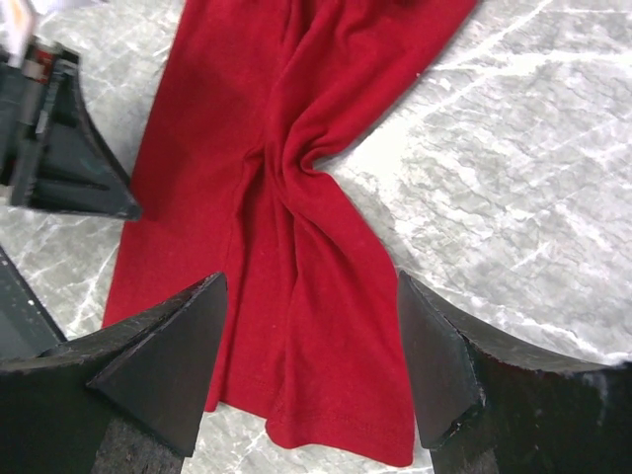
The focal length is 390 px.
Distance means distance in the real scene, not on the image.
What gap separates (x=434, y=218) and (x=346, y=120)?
9.5 cm

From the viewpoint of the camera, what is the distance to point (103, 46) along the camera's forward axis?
35.7 cm

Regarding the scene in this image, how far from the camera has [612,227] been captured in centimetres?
24.7

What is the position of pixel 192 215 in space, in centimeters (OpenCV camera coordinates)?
(-11.0, -1.6, 32.2)

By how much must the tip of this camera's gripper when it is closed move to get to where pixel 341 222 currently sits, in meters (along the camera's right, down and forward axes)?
(0.017, -0.027, 0.113)

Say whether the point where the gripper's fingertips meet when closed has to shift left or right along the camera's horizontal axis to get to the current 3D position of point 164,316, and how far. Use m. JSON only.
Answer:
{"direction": "left", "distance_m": 0.036}

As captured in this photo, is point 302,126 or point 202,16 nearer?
point 302,126

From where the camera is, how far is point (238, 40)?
31.1cm

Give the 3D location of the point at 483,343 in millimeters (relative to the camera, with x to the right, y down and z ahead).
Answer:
(34, 23, 82)

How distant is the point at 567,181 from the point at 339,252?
0.158 metres

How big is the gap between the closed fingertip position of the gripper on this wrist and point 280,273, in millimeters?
149

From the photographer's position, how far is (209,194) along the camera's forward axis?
318 mm

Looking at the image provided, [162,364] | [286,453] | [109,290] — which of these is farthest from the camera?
[109,290]

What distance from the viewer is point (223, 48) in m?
0.315

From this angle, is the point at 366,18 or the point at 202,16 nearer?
the point at 366,18

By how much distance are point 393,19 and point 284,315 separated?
0.766ft

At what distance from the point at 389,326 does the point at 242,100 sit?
20.9cm

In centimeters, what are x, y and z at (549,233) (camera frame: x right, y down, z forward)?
(15.0, -0.1, 25.6)

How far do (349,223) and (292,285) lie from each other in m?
0.069

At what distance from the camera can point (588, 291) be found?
0.250 metres

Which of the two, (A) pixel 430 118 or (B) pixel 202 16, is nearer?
(A) pixel 430 118

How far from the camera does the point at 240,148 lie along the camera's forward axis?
1.019ft

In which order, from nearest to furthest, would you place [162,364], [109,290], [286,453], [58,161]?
[162,364] → [58,161] → [286,453] → [109,290]

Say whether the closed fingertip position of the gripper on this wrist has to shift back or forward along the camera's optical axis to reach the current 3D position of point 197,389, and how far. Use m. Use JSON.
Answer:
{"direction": "back", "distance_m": 0.033}

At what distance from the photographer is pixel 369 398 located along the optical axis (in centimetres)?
27.8

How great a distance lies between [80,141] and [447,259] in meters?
0.268

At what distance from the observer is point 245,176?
11.75 inches
